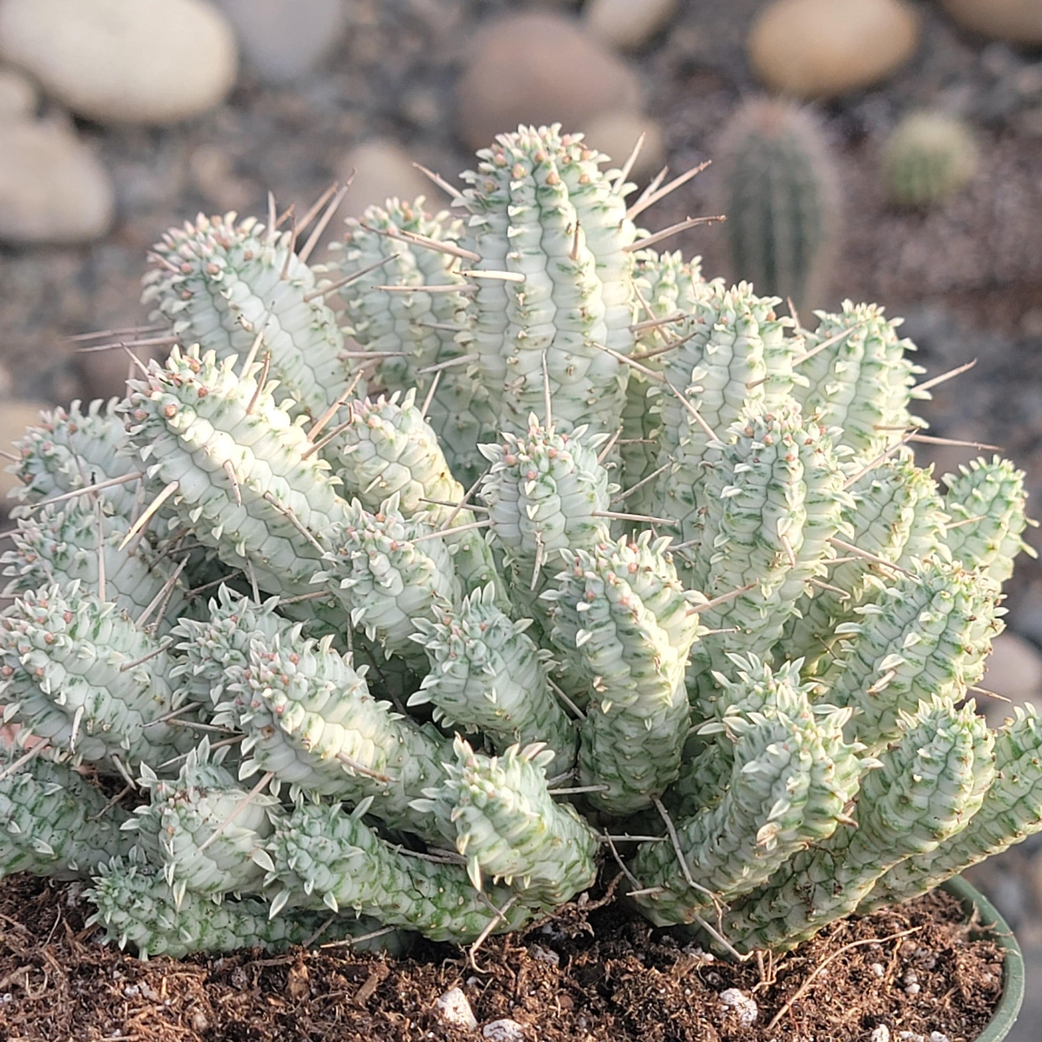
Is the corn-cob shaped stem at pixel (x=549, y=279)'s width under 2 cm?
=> No
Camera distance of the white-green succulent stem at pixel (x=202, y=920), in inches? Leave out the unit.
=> 16.6
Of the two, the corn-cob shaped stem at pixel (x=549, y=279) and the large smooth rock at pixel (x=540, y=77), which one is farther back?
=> large smooth rock
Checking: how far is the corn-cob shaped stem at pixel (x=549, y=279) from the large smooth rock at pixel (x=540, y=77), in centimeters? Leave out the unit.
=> 77.0
